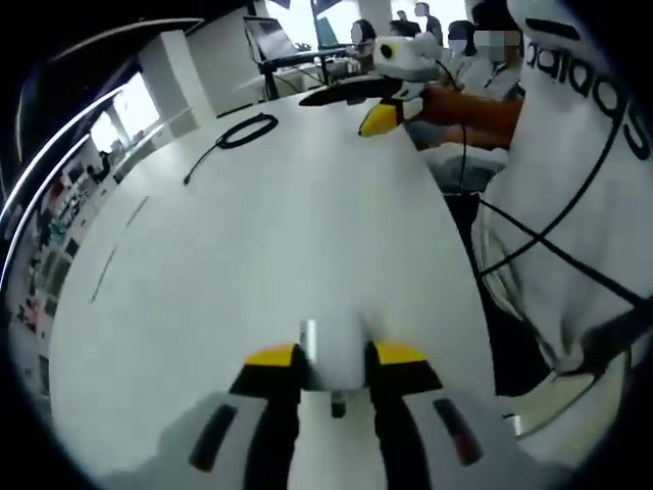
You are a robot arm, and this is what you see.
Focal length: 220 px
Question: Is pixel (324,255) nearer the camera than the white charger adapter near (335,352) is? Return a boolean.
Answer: False

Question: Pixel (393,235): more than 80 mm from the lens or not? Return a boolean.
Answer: True

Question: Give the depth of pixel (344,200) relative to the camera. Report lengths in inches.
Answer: 8.5

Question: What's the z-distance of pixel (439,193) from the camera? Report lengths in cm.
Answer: 19.9

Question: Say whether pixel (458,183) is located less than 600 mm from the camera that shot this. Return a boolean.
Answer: True

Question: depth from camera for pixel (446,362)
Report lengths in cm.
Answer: 10.9

